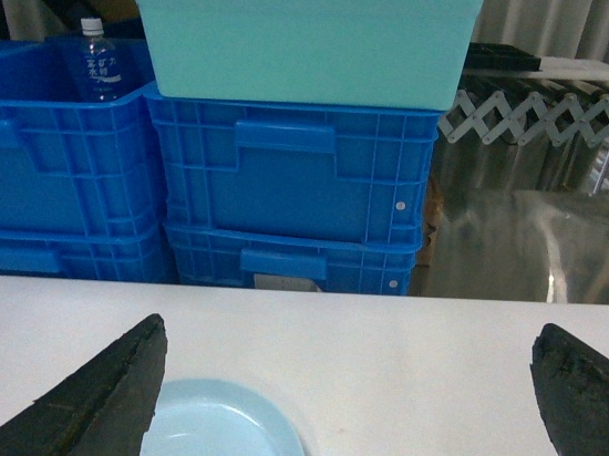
1. Compute the left/right, up/down and forward/back components of the move to the blue tray at (219, 444), in the hand frame. Give it in inches. Number only. Count left and down and forward as positive.
[3.2, 9.7, 5.5]
